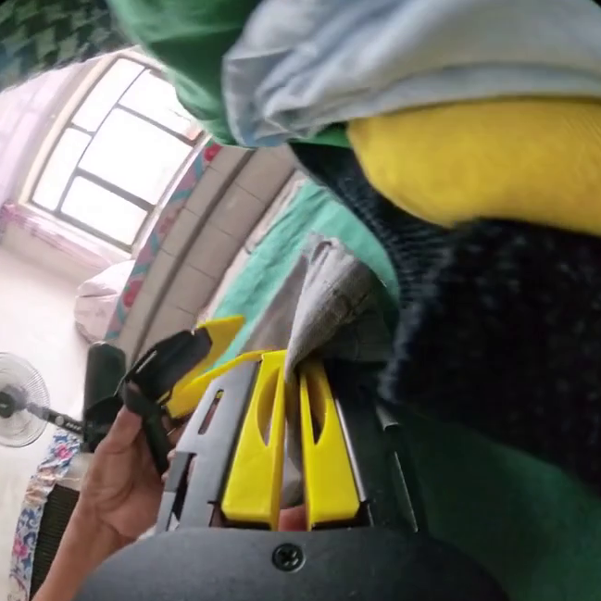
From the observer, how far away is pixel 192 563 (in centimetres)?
3.2

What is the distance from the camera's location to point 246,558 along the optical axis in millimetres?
34

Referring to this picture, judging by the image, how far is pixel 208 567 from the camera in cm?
3.2

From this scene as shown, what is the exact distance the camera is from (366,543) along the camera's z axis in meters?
0.037

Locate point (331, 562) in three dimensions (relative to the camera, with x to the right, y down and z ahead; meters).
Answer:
(0.007, 0.050, 0.034)

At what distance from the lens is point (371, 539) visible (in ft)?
0.124

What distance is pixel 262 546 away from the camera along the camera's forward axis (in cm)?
3.7

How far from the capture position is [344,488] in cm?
5.6

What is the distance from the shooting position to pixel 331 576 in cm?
3.1

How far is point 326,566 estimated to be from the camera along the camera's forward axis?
33 millimetres
